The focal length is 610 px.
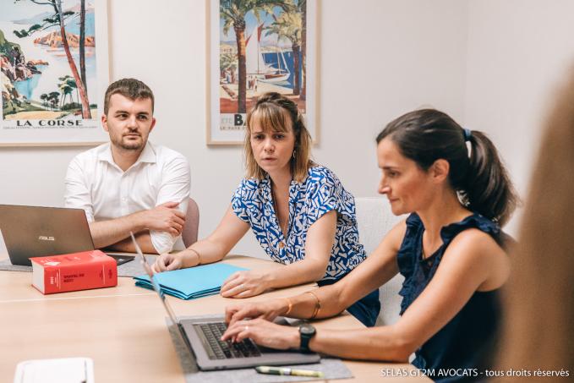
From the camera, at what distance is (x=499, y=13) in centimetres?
322

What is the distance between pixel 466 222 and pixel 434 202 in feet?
0.35

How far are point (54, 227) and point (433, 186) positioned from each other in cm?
125

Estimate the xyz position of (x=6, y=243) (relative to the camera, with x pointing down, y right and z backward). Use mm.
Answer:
(176, -961, -2104)

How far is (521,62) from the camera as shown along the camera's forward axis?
301 cm

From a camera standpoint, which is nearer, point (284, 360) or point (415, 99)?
point (284, 360)

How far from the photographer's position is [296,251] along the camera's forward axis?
7.23ft

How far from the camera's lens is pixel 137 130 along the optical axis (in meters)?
2.65

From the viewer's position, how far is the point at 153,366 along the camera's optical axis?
126cm

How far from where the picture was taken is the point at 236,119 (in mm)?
3334

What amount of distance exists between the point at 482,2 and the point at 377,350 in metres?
2.70

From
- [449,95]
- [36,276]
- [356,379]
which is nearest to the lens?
[356,379]

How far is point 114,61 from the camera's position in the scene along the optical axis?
10.3ft

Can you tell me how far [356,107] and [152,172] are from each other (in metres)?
1.31

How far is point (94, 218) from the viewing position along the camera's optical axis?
8.80ft

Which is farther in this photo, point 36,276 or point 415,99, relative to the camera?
point 415,99

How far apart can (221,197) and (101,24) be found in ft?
3.53

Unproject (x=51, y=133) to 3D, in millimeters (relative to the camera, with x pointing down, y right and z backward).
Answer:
(-296, -1197, -3119)

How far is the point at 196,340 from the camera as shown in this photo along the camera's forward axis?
1.33 metres

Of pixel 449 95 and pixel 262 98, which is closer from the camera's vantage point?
pixel 262 98

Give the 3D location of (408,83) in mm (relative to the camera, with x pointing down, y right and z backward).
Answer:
(-621, 699, -3529)

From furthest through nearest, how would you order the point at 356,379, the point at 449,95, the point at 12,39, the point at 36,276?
the point at 449,95 → the point at 12,39 → the point at 36,276 → the point at 356,379

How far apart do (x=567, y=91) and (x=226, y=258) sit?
1.87 meters
